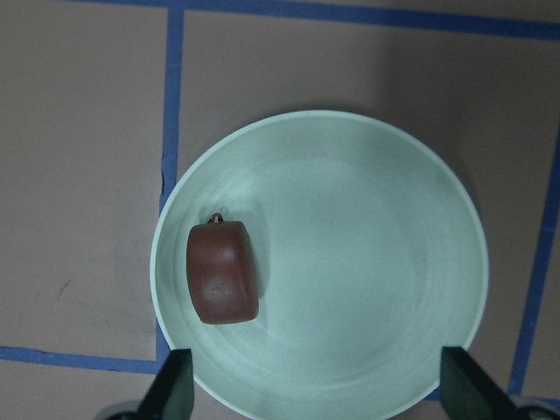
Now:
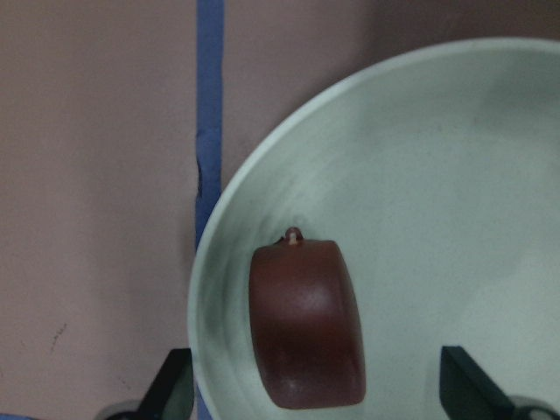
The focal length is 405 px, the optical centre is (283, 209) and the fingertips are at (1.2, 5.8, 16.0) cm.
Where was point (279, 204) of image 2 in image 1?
[210, 199]
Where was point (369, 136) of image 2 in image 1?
[263, 160]
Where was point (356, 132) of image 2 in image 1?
[255, 157]
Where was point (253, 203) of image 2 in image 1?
[192, 198]
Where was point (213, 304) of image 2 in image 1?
[166, 261]
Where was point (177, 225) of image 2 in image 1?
[147, 213]
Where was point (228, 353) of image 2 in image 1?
[176, 295]
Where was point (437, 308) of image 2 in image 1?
[309, 268]
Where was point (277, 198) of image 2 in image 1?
[209, 195]
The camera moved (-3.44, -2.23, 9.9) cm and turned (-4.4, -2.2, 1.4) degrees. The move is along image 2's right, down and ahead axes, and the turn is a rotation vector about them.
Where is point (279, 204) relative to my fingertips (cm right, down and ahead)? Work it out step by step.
Match in image 1: (210, 199)
Lens distortion: small
With the camera's turn undone = (210, 199) rotated by (4.4, 2.2, -1.4) degrees = (225, 170)
Shift in x = 225 - 279 = -54 px
Pixels from centre = 225 - 283 = -58 px
Depth = (focal length × move right - pixels from centre × move ahead) / shift = (405 × (-3.44) - (-58) × 9.9) / (-54) = (-1393.2 - (-574.2)) / (-54) = -819 / (-54) = 15.2 cm
Right of the camera = (x - centre x) × depth / focal length = (279 - 283) × 15.2 / 405 = -0.2 cm
Down from the camera = (y - centre y) × depth / focal length = (204 - 209) × 15.2 / 405 = -0.2 cm
From the fingertips = (right, down, depth) - fingertips = (-0.2, -0.2, 15.2) - (1.2, 5.8, 16.0) = (-1.4, -6.0, -0.8) cm
Would closing now pinch that exact spot? no
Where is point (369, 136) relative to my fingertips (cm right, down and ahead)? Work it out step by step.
Match in image 1: (263, 160)
Lens distortion: small
With the camera's turn undone = (263, 160) rotated by (4.4, 2.2, -1.4) degrees = (277, 128)
Shift in x = 277 - 369 = -92 px
Pixels from centre = 277 - 283 = -6 px
Depth = (focal length × move right - pixels from centre × move ahead) / shift = (405 × (-3.44) - (-6) × 9.9) / (-92) = (-1393.2 - (-59.4)) / (-92) = -1333.8 / (-92) = 14.5 cm
Right of the camera = (x - centre x) × depth / focal length = (369 - 283) × 14.5 / 405 = 3.1 cm
Down from the camera = (y - centre y) × depth / focal length = (136 - 209) × 14.5 / 405 = -2.6 cm
From the fingertips = (right, down, depth) - fingertips = (3.1, -2.6, 14.5) - (1.2, 5.8, 16.0) = (1.9, -8.4, -1.5) cm
Would closing now pinch that exact spot? no
